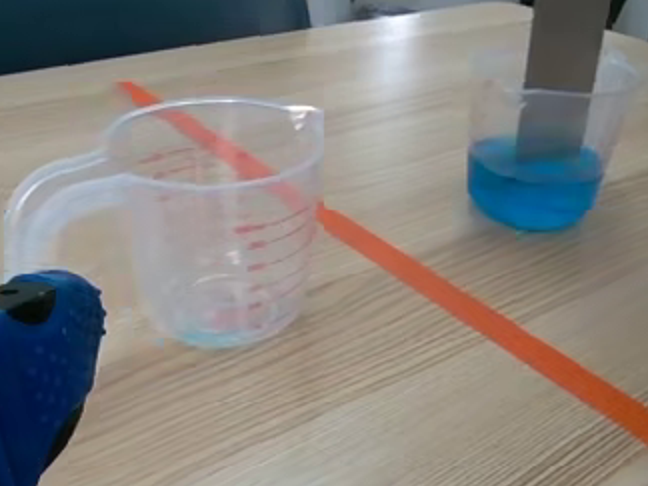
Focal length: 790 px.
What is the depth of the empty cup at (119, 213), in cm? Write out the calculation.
Actual size ≈ 11.9 cm
Opposite edges: (10, 205), (315, 230)
Apparent size = √((315 - 10)² + (230 - 205)²) = 306 px
Distance = focal length · actual size / apparent size = 790 · 11.9 / 306 = 30.7 cm
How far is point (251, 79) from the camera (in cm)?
66.0
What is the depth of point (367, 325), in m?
0.371
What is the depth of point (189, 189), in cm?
28.3
